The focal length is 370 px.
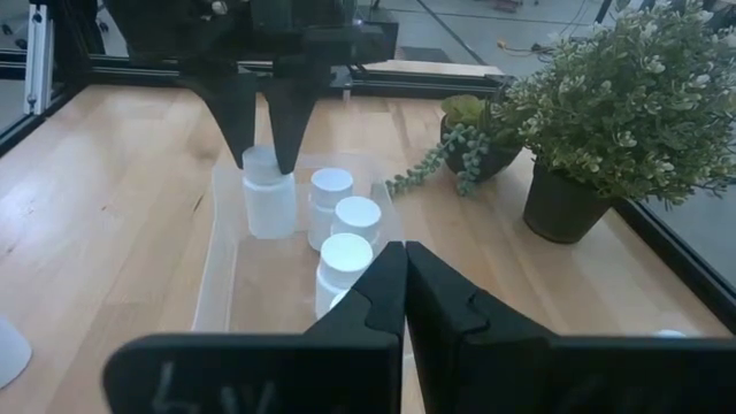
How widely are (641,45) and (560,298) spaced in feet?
0.691

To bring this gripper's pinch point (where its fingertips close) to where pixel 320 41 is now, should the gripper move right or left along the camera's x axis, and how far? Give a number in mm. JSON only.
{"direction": "left", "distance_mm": 36}

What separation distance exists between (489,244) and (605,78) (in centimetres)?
17.8

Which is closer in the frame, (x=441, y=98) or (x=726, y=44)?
(x=726, y=44)

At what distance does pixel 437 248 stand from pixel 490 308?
0.302m

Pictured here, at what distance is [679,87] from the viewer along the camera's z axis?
0.831 ft

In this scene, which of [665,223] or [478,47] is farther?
[478,47]

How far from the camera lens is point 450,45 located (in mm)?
3427

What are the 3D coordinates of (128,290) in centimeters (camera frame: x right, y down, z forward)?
(-19.1, 6.7, 29.2)

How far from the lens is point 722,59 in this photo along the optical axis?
249 mm

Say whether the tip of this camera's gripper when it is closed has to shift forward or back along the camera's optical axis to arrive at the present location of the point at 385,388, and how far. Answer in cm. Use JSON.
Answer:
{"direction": "back", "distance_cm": 7.5}

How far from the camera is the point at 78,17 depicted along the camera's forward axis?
52.2cm

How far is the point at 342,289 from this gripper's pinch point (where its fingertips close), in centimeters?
14.1

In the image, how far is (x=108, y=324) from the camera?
0.878 ft

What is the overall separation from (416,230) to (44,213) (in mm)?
363

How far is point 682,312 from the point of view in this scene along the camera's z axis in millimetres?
330

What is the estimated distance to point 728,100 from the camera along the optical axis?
0.809 ft

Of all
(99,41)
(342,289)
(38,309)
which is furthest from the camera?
(99,41)

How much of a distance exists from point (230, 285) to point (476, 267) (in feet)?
0.728

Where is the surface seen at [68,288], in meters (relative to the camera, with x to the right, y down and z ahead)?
(-0.237, 0.064, 0.288)

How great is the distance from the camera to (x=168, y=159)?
43.5cm

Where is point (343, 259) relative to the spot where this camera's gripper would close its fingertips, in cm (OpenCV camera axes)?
(-2.6, 1.6, 13.2)

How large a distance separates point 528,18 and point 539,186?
4163 mm

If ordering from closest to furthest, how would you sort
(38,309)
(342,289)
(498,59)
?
1. (342,289)
2. (38,309)
3. (498,59)

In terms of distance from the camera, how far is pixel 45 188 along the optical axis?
37.5cm

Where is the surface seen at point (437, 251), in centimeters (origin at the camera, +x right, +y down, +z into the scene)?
(6.9, 4.3, 36.1)

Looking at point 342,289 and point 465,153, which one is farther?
point 465,153
